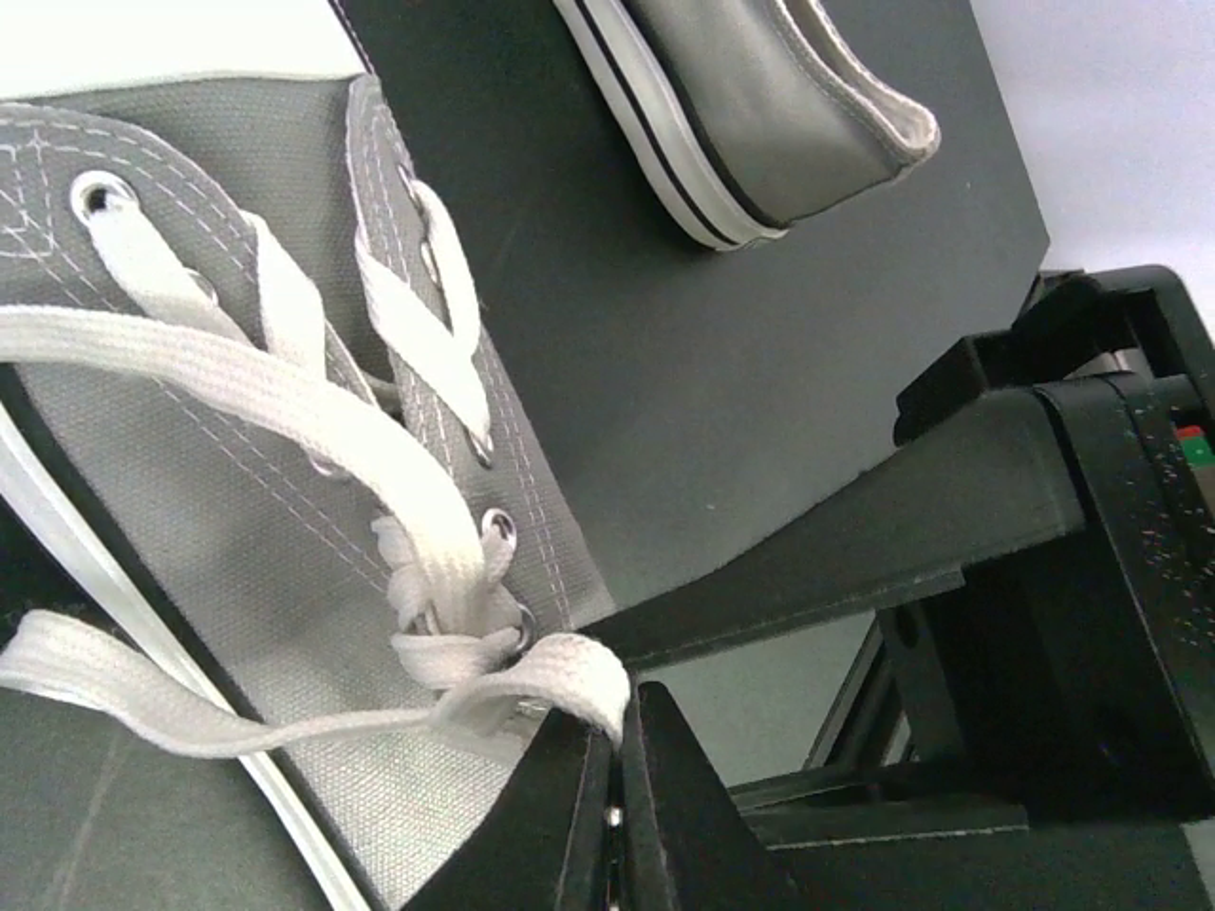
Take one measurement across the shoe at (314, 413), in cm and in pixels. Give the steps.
Real span ≈ 13.6 cm
Edges: (314, 78), (314, 872)
Span in the image = 872 - 78 = 794 px
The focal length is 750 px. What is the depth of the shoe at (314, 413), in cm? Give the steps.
Depth = focal length * real span / span in the image = 750 * 13.6 / 794 = 12.8 cm
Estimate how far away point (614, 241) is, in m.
0.233
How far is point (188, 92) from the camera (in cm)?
11.0
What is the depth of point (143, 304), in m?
0.107
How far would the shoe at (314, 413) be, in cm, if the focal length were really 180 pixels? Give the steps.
Depth = focal length * real span / span in the image = 180 * 13.6 / 794 = 3.1 cm
